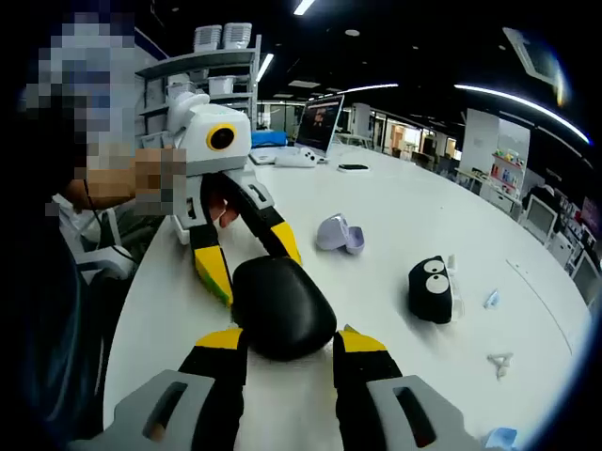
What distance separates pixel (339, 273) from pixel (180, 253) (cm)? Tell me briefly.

About 17.9 cm.

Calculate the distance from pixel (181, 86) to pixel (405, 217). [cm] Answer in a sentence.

It comes to 232.7 cm.

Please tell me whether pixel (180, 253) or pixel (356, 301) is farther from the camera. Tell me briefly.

Probably pixel (180, 253).

